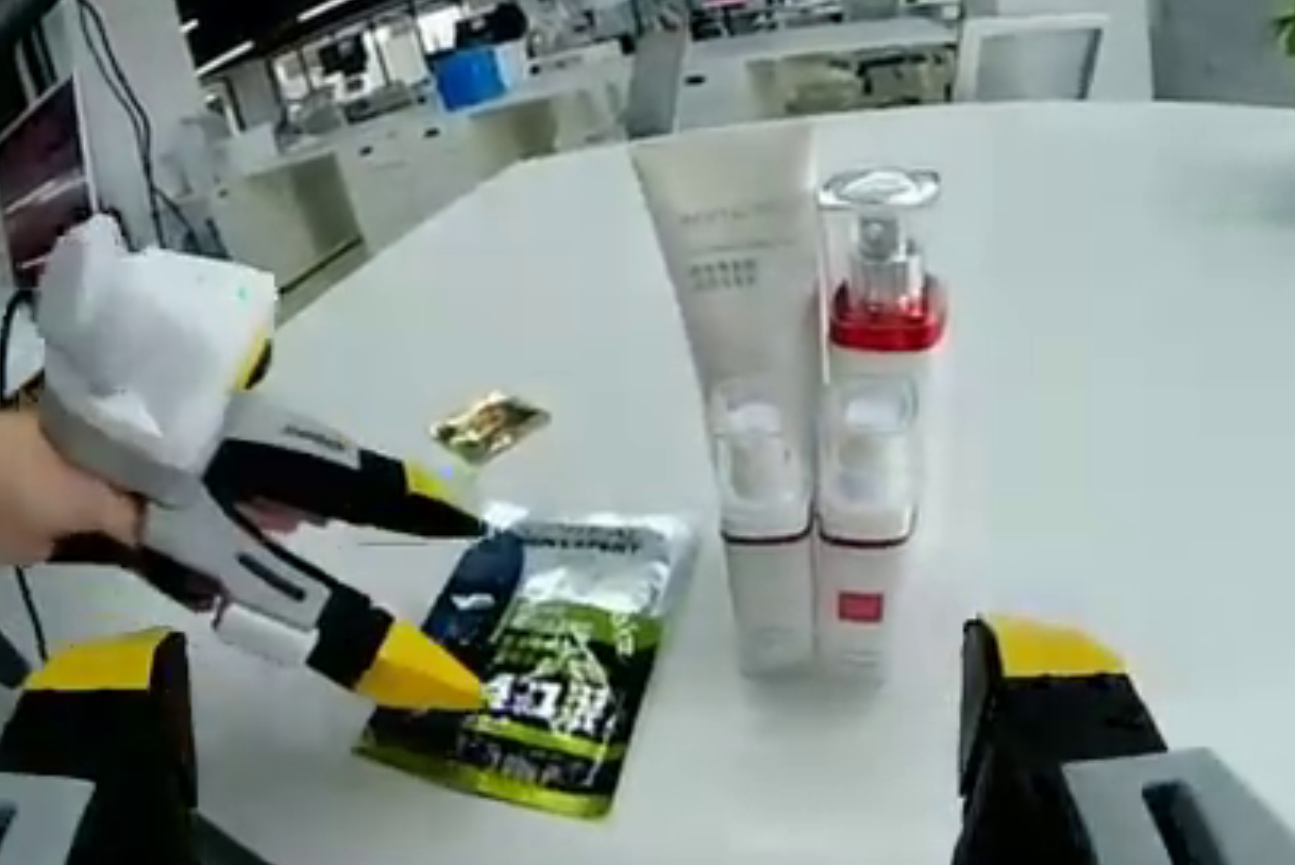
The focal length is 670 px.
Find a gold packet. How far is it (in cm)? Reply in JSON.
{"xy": [499, 419], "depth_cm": 44.8}
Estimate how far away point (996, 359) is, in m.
0.35
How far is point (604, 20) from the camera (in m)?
5.01
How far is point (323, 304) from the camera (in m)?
0.80
